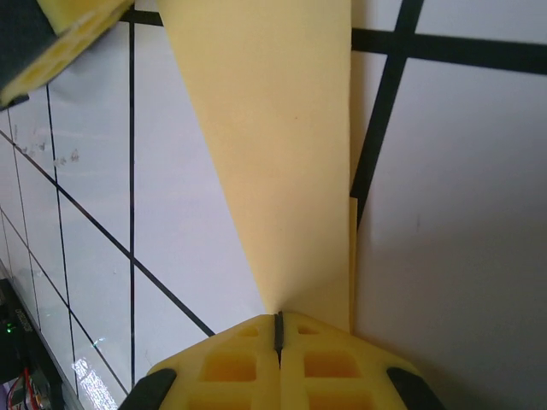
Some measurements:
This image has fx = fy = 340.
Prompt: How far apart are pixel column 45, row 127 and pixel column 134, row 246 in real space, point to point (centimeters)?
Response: 11.6 cm

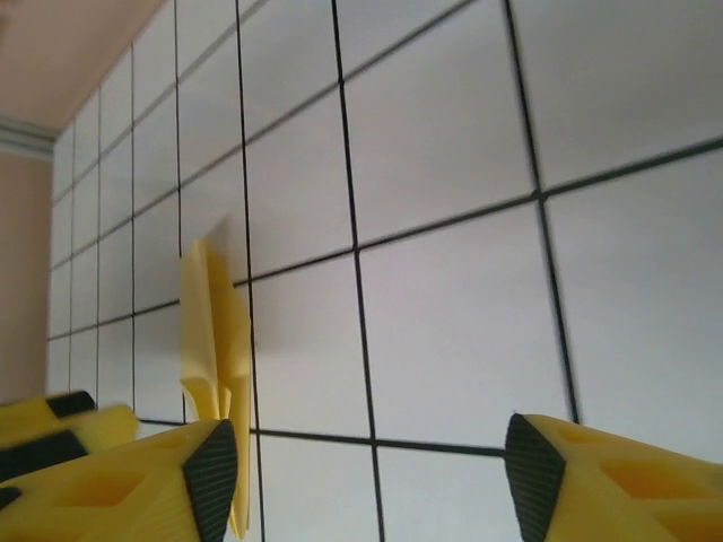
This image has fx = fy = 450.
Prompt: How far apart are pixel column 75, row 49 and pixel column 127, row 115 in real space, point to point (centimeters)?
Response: 13.4 cm

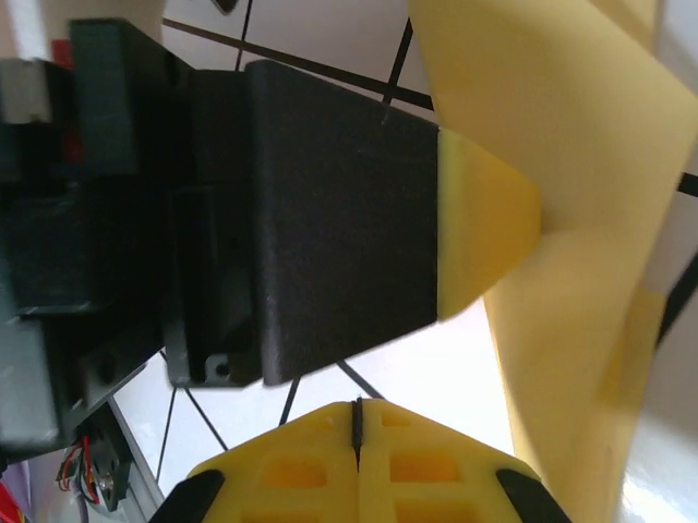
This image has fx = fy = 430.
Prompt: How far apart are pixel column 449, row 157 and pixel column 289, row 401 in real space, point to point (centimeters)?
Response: 14.9 cm

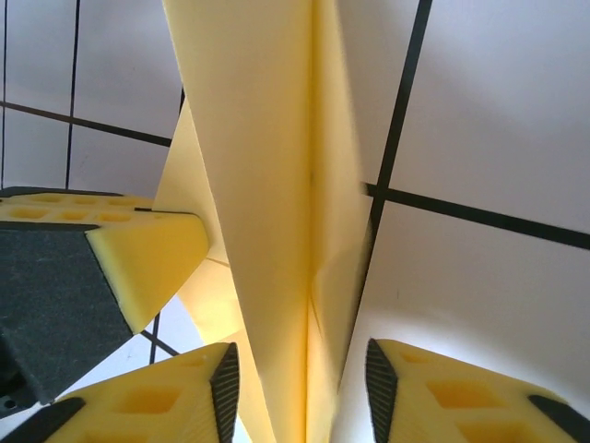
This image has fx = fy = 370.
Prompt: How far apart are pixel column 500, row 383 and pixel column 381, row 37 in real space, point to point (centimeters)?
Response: 10.0 cm

